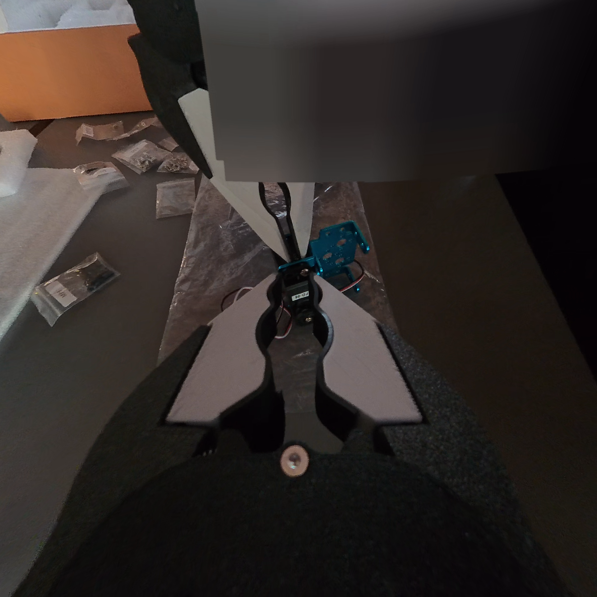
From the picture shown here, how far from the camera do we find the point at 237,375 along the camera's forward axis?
0.075 m

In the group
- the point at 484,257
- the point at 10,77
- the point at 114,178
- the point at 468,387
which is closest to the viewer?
the point at 468,387

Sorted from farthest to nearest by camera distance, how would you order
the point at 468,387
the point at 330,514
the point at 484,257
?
the point at 484,257 → the point at 468,387 → the point at 330,514

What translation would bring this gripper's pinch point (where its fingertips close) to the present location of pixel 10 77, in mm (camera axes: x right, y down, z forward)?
(-358, -260, 158)

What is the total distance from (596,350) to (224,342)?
248 millimetres

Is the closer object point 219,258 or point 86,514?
point 86,514

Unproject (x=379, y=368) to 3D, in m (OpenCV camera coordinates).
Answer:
(0.025, 0.022, 0.077)

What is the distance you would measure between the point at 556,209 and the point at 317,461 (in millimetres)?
285

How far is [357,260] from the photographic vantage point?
0.223m

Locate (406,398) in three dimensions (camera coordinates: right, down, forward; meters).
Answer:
(0.029, 0.027, 0.068)

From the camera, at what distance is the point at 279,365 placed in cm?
17.9

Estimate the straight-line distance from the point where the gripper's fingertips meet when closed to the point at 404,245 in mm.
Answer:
133

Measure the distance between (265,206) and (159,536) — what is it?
139 millimetres

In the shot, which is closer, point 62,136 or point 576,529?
point 576,529

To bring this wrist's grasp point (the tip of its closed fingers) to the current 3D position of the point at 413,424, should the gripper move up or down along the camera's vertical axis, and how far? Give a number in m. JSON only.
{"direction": "down", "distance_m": 0.046}

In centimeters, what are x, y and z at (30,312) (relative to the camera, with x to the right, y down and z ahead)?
(-21.6, 1.1, 20.2)

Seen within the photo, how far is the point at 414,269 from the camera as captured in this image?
0.725 feet

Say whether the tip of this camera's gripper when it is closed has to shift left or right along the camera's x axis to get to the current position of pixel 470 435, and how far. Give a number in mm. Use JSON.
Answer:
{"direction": "right", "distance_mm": 41}

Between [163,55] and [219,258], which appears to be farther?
[219,258]

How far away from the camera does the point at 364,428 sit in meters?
0.064

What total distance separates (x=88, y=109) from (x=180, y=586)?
0.518m

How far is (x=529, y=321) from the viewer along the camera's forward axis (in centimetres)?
19.6

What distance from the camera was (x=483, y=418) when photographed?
6.37 inches

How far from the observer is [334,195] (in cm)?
26.9

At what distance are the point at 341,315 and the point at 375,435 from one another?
0.150 feet

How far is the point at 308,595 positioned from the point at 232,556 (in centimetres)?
1.3

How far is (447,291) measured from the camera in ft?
0.687
